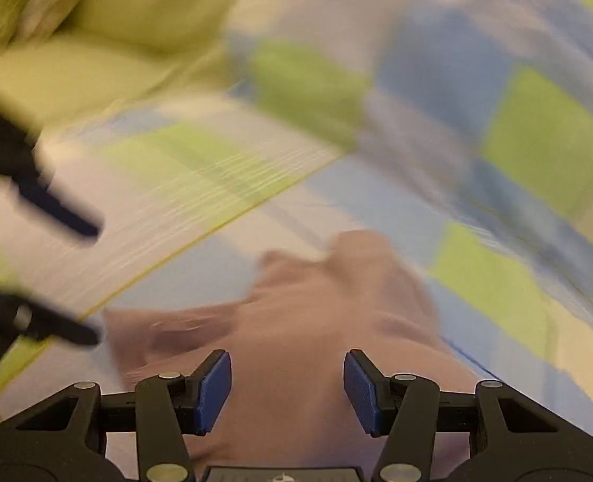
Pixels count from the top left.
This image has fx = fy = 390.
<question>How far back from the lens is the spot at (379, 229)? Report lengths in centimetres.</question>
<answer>40.3 centimetres</answer>
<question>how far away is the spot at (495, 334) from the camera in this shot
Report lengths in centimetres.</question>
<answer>34.2 centimetres</answer>
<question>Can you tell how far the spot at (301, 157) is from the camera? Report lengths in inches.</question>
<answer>18.3 inches</answer>
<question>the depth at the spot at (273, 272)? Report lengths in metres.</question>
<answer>0.272 metres</answer>
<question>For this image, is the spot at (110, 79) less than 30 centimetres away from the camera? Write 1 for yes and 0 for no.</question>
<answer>0</answer>
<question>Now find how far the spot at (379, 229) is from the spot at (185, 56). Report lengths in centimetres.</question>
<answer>47.3 centimetres</answer>
